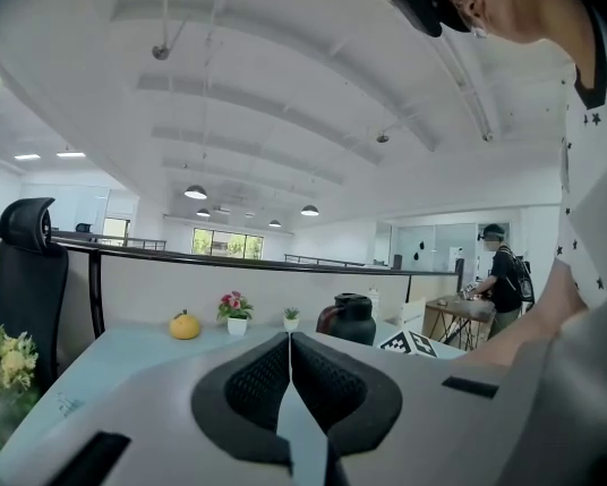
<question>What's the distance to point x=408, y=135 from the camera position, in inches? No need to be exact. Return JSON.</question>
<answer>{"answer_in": 115}</answer>
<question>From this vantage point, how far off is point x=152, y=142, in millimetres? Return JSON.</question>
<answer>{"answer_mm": 2895}</answer>
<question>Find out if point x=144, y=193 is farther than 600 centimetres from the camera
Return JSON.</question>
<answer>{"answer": false}</answer>
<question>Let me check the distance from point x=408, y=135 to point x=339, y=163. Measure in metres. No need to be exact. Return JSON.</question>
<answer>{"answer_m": 1.87}</answer>
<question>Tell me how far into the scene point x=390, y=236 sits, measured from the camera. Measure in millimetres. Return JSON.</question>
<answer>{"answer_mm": 5365}</answer>
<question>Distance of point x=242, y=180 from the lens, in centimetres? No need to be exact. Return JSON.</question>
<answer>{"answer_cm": 466}</answer>
